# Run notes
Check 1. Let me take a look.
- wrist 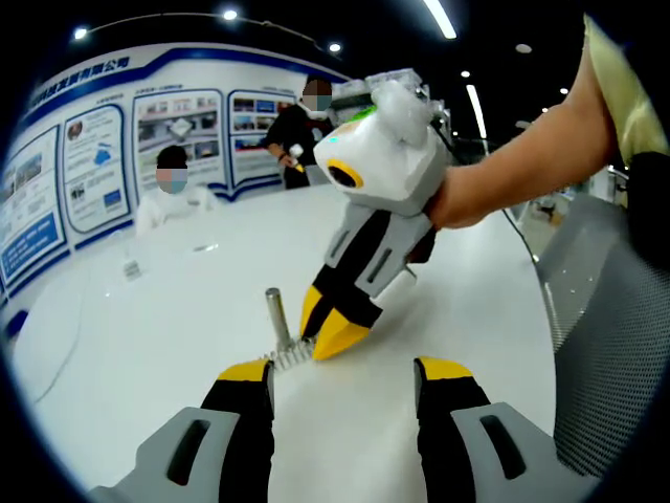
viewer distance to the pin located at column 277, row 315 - 16.2cm
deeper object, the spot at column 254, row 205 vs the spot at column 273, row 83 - the spot at column 273, row 83
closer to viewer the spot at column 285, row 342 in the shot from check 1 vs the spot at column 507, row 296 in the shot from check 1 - the spot at column 285, row 342 in the shot from check 1
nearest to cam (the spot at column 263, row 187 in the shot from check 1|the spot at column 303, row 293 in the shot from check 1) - the spot at column 303, row 293 in the shot from check 1
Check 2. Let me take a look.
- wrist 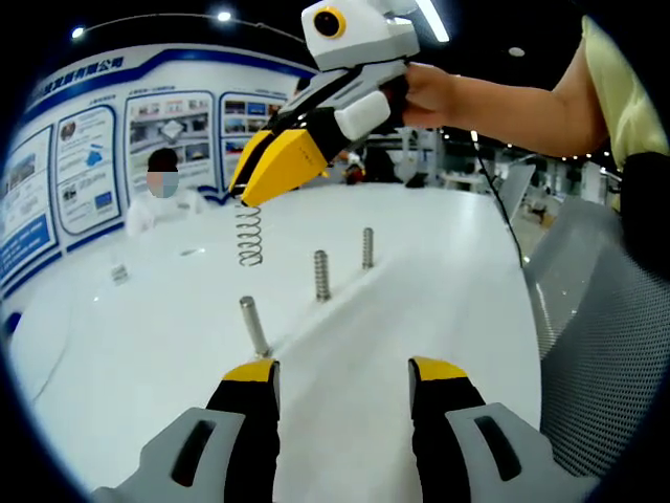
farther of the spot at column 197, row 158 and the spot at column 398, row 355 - the spot at column 197, row 158
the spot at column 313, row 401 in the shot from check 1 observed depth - 13.2cm
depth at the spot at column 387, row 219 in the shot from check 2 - 59.0cm
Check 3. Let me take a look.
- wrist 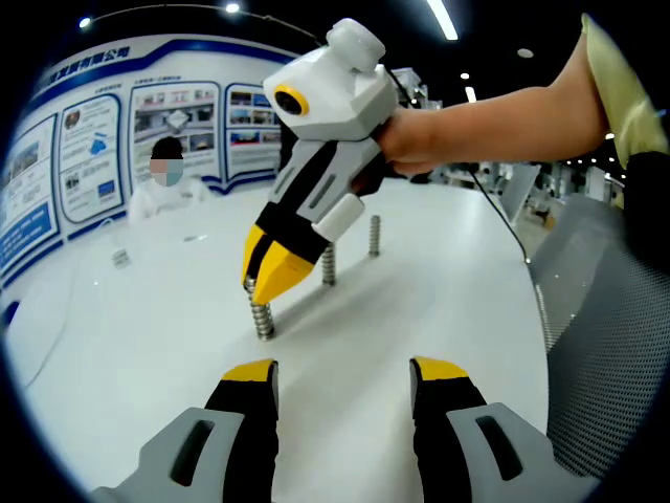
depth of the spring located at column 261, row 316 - 16.1cm
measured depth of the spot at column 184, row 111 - 135.6cm
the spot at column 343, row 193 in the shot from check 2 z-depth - 112.2cm
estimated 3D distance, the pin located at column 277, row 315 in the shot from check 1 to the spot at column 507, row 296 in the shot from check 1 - 26.8cm
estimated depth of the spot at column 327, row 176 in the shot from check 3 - 13.6cm
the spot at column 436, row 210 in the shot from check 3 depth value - 63.4cm
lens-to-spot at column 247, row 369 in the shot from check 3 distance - 9.0cm
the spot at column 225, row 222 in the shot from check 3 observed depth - 51.2cm
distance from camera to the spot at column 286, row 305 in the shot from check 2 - 24.5cm
